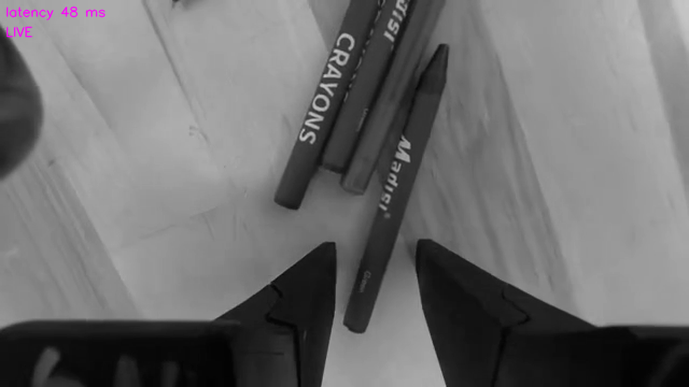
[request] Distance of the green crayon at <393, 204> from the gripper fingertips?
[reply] 1.9 centimetres.
